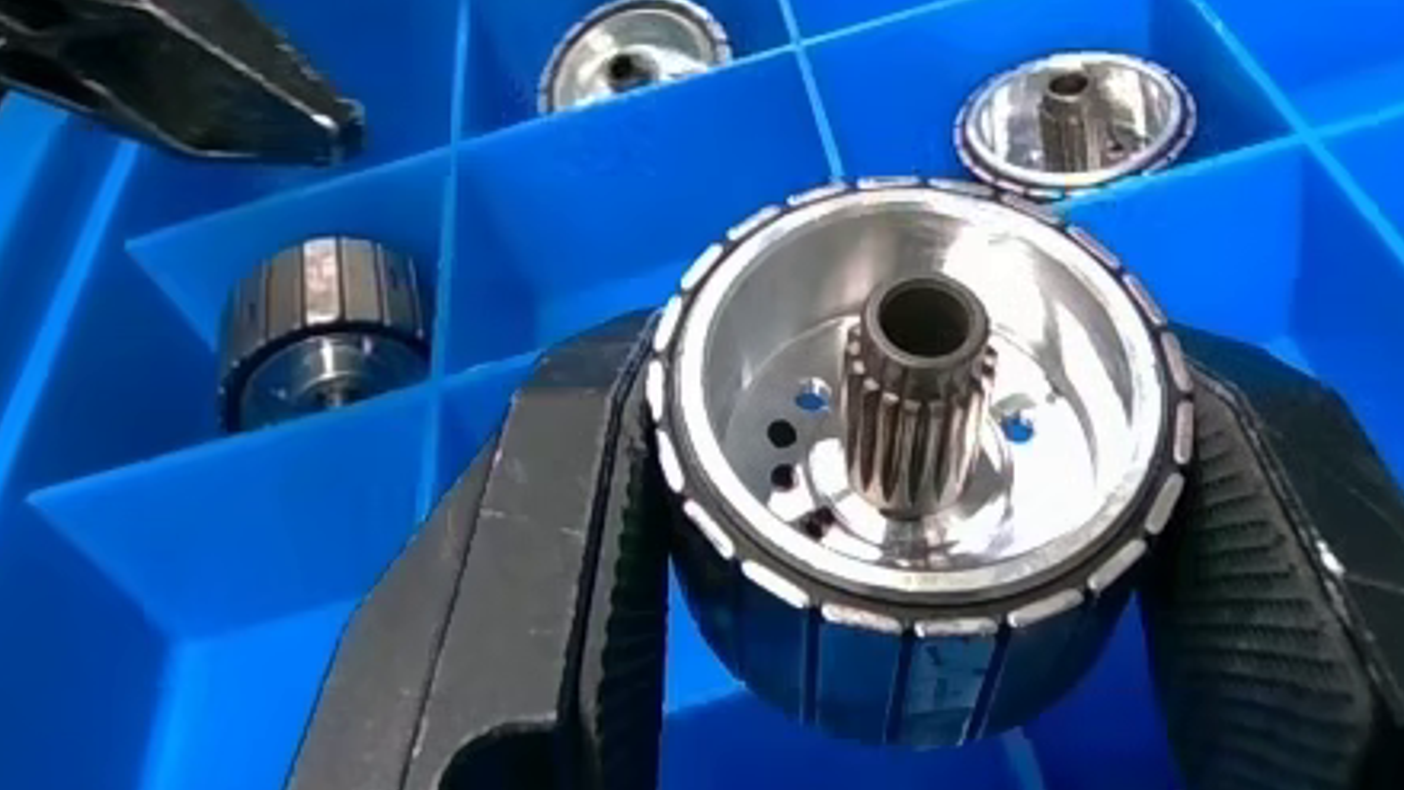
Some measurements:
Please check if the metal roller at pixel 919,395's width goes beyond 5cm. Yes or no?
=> No.
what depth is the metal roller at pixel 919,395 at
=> 76mm.
